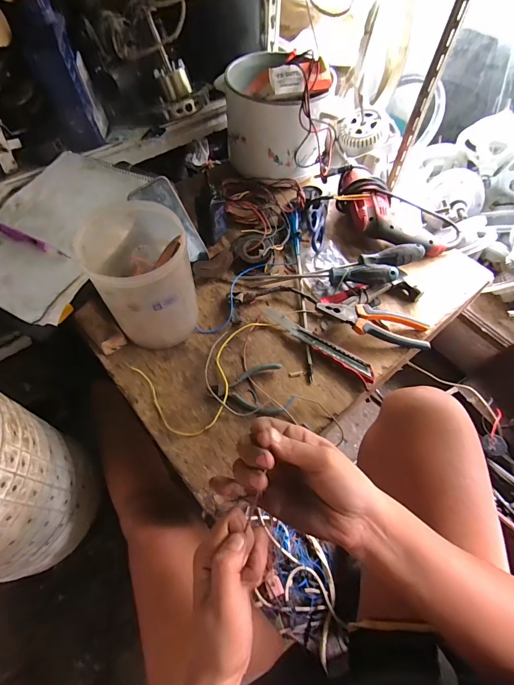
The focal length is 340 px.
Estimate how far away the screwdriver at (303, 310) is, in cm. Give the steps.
Opposite edges: (293, 210), (308, 383)
True size across the line of sight ≈ 30.9 cm
Apparent size = √((308 - 293)² + (383 - 210)²) = 174 px
Distance = focal length × true size / apparent size = 340 × 30.9 / 174 = 60.4 cm
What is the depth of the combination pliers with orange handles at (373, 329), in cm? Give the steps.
Opposite edges: (317, 310), (428, 342)
True size across the line of sight ≈ 18.5 cm
Apparent size = √((428 - 317)² + (342 - 310)²) = 116 px
Distance = focal length × true size / apparent size = 340 × 18.5 / 116 = 54.2 cm
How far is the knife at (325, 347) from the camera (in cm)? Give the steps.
Opposite edges: (267, 307), (373, 380)
True size across the line of sight ≈ 20.9 cm
Apparent size = √((373 - 267)² + (380 - 307)²) = 129 px
Distance = focal length × true size / apparent size = 340 × 20.9 / 129 = 55.1 cm
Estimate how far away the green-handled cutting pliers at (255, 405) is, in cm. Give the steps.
Opposite edges: (214, 398), (292, 398)
True size across the line of sight ≈ 11.5 cm
Apparent size = 292 - 214 = 78 px
Distance = focal length × true size / apparent size = 340 × 11.5 / 78 = 50.1 cm
